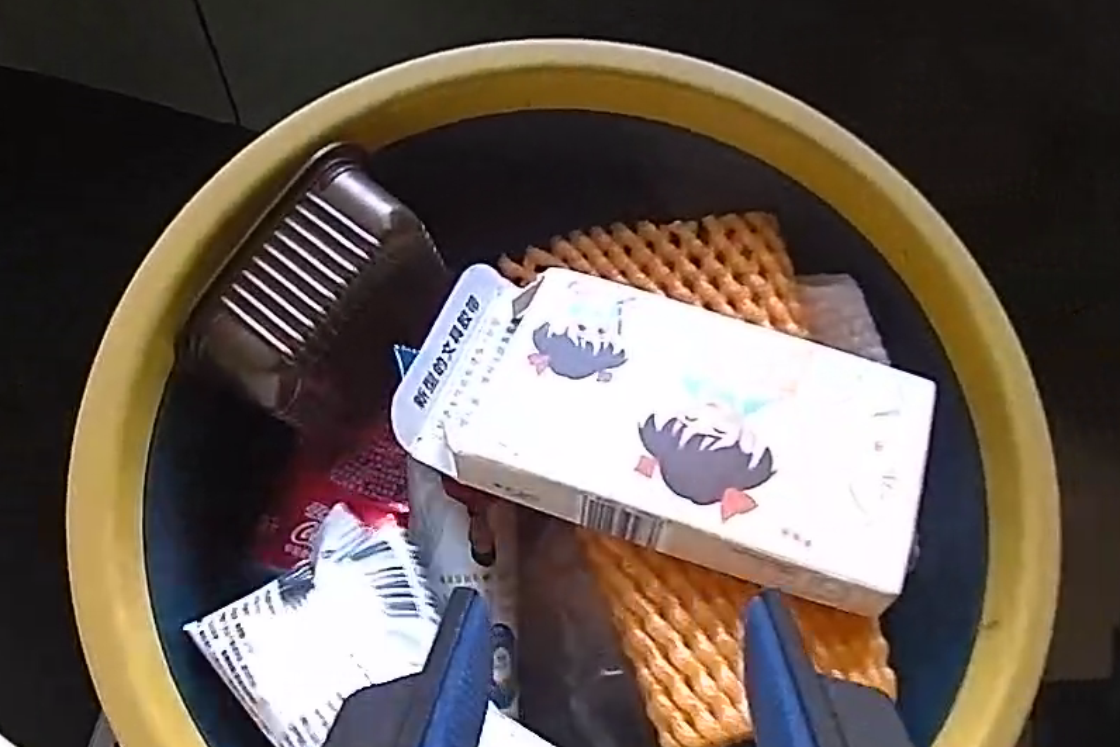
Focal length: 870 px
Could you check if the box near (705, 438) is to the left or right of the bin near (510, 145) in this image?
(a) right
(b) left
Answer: (a) right
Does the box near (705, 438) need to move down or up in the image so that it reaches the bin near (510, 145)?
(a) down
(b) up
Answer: (b) up
